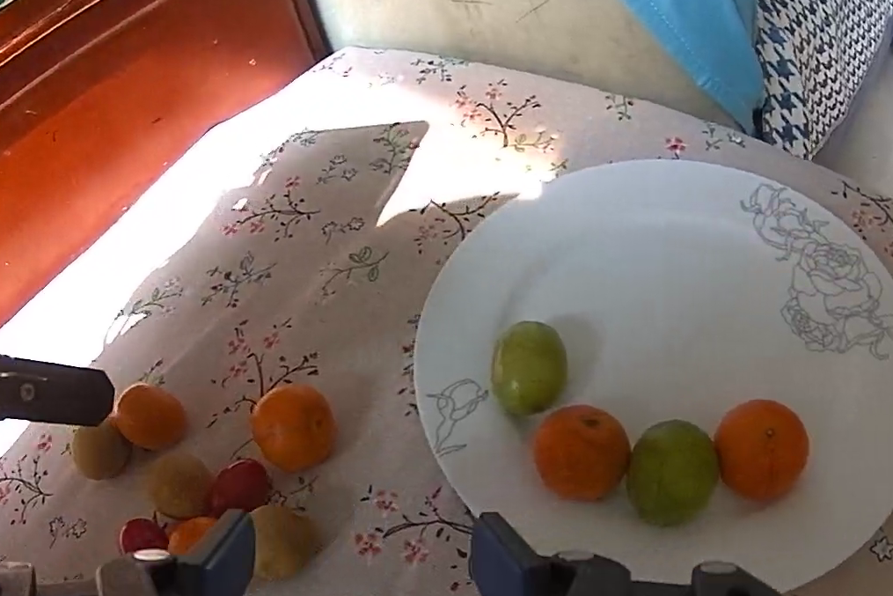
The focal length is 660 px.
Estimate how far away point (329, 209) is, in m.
0.35
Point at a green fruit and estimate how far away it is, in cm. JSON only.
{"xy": [674, 469], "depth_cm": 17.9}
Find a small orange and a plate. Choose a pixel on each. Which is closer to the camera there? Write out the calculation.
Small orange: pixel (581, 449), depth ~ 19.4 cm
Plate: pixel (693, 290), depth ~ 24.4 cm
Depths: 19.4 < 24.4
Closer to the camera: small orange
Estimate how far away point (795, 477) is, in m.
0.17
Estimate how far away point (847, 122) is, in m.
0.59
